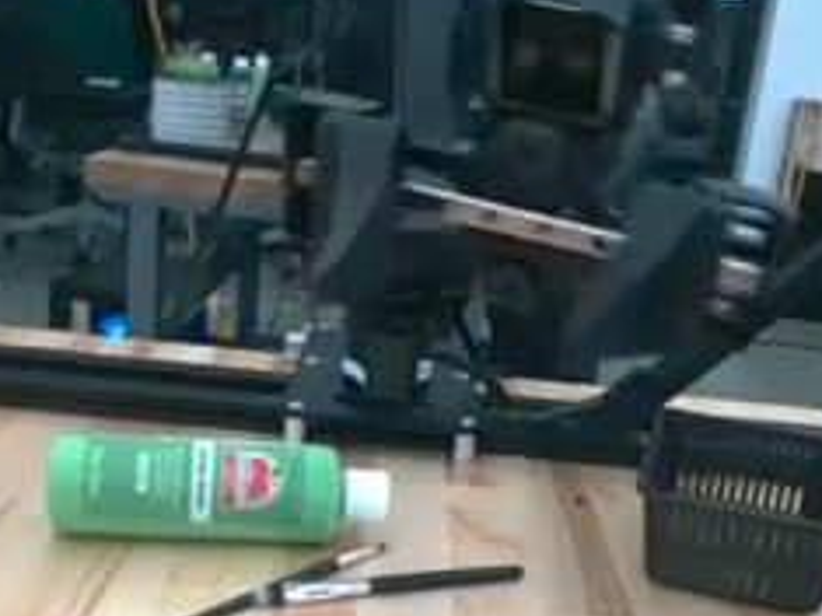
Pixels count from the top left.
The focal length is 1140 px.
Question: From where this photo was taken, how far away is the green bottle?
a: 53.1 cm b: 35.3 cm c: 79.8 cm
Answer: a: 53.1 cm

Question: Grasp planning: width of the green bottle?
a: 4.7 cm b: 9.6 cm c: 2.3 cm
Answer: a: 4.7 cm

Question: I'd like the real length of the green bottle, please.
a: 16.1 cm b: 26.8 cm
Answer: a: 16.1 cm

Question: Please report the distance between the lens and the white cap at (365, 477).
a: 29.5 cm b: 110.5 cm c: 57.1 cm d: 213.7 cm
Answer: c: 57.1 cm

